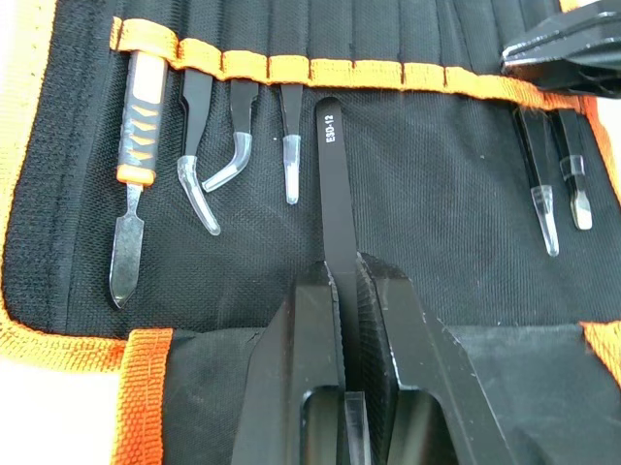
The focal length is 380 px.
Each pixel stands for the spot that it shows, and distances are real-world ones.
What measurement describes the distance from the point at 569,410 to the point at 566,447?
0.010 m

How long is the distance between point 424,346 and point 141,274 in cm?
7.7

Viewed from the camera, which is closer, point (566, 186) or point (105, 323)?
point (105, 323)

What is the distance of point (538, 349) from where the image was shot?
117 millimetres

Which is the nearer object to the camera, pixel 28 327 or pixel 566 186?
pixel 28 327

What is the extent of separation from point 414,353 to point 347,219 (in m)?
0.052

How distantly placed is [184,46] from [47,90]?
4.1 cm

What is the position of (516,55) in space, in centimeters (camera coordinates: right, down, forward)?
(7.6, -6.4, 13.7)

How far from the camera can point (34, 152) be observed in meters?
0.099

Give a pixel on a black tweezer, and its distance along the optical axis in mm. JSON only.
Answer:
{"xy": [332, 185], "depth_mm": 115}

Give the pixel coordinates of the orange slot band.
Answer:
(388, 74)

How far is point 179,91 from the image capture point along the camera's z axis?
0.118 metres

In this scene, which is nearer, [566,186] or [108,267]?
[108,267]

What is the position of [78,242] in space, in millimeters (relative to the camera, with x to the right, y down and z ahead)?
(-60, 3, 99)

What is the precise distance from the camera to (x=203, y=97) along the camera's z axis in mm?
117

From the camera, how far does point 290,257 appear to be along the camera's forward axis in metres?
0.113

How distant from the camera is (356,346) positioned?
84 mm

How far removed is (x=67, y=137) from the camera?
102 millimetres

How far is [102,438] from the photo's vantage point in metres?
0.090
